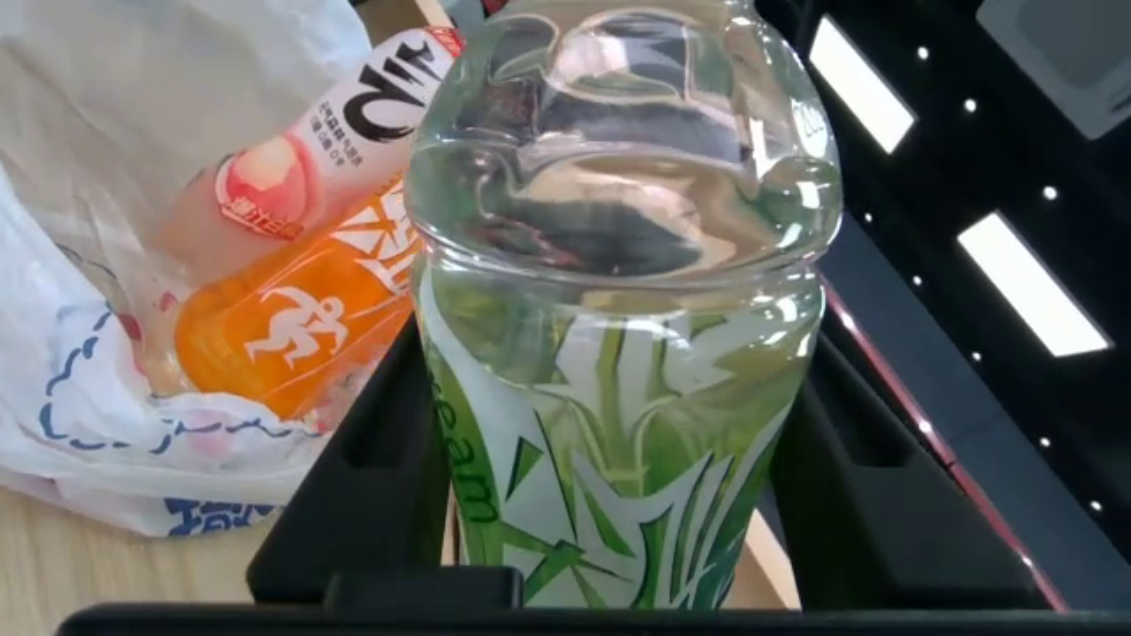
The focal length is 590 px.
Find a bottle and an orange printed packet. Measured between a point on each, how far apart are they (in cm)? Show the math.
Bottle: at (260, 196), depth ~ 27.1 cm
Orange printed packet: at (301, 318), depth ~ 21.8 cm
Difference across the image ~ 7.1 cm
Depth difference = 27.1 - 21.8 = 5.3 cm
Straight-line distance = sqrt(difference across the image**2 + depth difference**2) = sqrt(7.1**2 + 5.3**2) = 8.9 cm
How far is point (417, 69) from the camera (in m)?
0.26
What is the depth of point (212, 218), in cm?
27.1
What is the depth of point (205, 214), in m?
0.27
